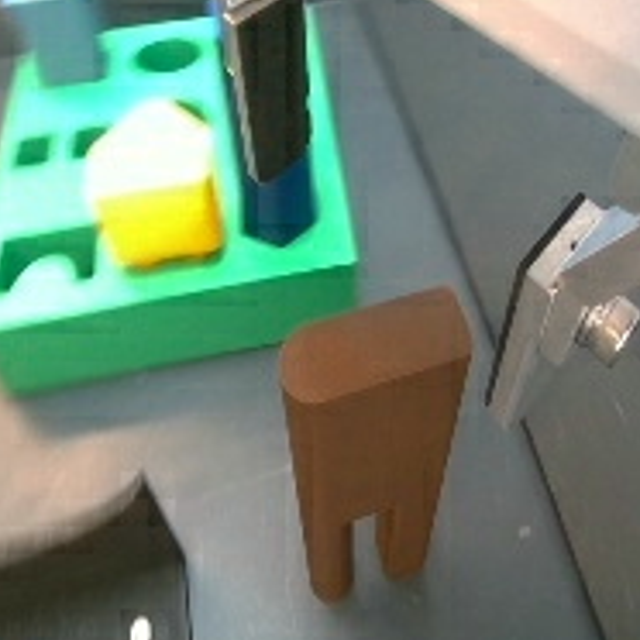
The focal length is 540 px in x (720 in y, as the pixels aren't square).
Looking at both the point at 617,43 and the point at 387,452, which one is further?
the point at 387,452

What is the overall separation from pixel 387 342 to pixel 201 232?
0.172 metres

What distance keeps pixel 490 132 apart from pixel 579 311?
312 mm

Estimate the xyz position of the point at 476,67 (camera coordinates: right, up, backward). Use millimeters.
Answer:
(121, 146, -412)

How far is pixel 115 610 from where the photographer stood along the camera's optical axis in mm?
279

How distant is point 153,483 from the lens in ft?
1.053

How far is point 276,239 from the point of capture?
13.08 inches

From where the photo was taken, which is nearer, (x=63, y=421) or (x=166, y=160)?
(x=166, y=160)

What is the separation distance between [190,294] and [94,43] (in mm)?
190

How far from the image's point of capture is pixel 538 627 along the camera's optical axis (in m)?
0.268

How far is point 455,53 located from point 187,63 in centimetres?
22.3

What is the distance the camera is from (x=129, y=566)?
0.274 m

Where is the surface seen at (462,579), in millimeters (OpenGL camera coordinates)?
(78, -107, -283)

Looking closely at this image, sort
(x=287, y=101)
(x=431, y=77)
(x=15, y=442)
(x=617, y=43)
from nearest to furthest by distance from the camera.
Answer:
(x=617, y=43) → (x=287, y=101) → (x=15, y=442) → (x=431, y=77)

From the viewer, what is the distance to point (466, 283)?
38.2 cm

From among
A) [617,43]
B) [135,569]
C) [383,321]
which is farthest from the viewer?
[135,569]

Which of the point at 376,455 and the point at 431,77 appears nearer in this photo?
the point at 376,455

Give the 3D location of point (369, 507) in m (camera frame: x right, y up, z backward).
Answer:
(0.021, -0.058, -0.218)

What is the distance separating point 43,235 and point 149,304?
9.0cm

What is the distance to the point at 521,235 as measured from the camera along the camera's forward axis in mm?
348

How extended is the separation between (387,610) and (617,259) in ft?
0.735

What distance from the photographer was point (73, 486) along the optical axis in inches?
12.70

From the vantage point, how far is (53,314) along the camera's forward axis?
31.9cm
